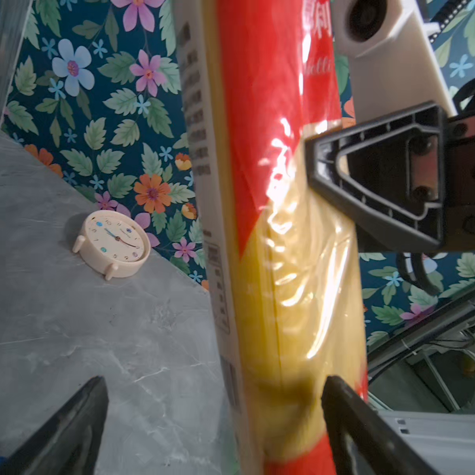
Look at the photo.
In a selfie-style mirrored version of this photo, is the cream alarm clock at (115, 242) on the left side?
No.
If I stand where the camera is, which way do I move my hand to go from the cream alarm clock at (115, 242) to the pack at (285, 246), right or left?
Right.
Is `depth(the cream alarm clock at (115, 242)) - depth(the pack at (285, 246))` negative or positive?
Positive.
